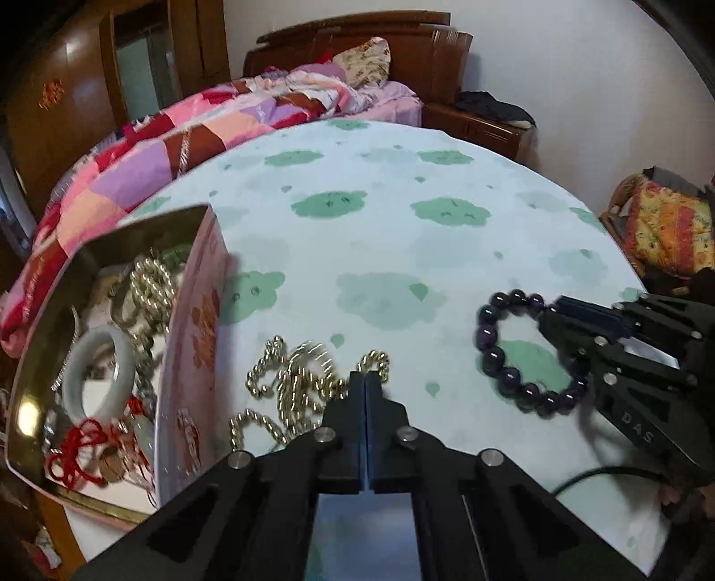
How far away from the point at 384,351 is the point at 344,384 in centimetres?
2.8

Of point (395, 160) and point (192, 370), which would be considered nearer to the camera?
point (192, 370)

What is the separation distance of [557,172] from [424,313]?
168.7 cm

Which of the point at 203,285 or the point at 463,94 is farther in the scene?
the point at 463,94

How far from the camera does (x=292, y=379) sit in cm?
13.2

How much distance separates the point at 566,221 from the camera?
0.691 ft

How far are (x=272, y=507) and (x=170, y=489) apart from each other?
0.05m

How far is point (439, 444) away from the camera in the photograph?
72 millimetres

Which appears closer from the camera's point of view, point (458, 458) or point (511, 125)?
point (458, 458)

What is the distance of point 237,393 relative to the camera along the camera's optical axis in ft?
0.42

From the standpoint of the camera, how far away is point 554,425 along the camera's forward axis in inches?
4.32

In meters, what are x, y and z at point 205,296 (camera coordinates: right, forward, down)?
(-0.088, 0.139, -0.007)

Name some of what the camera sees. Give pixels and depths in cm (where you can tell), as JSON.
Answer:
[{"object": "tabletop", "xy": [401, 232], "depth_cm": 20.2}, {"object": "pale jade bangle", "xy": [100, 370]}, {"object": "gold bead chain", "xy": [294, 385]}, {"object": "pink tin", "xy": [197, 339], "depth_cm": 11.9}]

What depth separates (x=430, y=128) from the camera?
116.9cm

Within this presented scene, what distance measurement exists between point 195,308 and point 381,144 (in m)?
0.30

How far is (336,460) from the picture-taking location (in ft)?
0.23

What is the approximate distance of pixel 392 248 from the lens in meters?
0.19

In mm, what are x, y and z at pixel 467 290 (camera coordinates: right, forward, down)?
(68, 167, -11)
